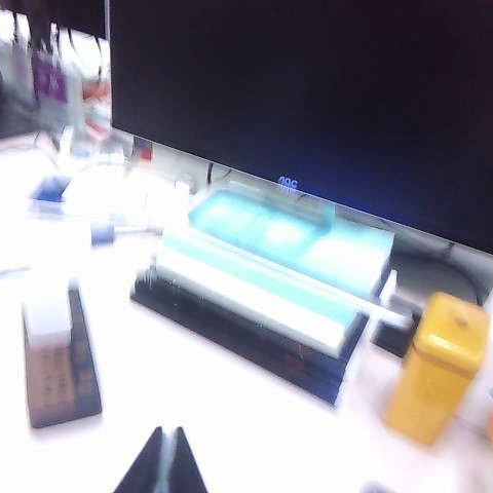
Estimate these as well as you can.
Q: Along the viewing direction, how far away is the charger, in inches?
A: Its depth is about 19.4 inches.
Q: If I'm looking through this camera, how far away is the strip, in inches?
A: About 19.5 inches from the camera.
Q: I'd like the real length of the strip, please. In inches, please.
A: 5.0 inches.
